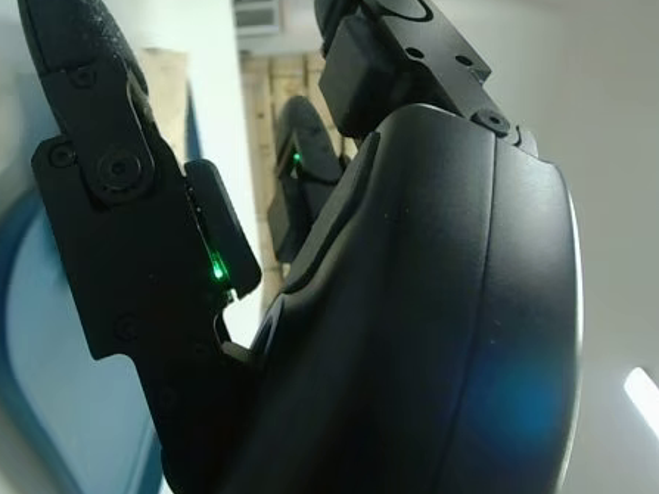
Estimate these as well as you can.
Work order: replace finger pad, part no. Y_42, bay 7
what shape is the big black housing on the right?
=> It's a smooth, rounded shell with a curved outer edge.
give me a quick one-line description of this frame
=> A black robotic hand or gripper with jointed fingers and small green lights fills the view, with a blurry pale background and a blue curved object at the lower left.
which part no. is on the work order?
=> Y_42
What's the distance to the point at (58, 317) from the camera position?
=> 15.4 centimeters
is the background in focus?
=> No, the background is blurry.
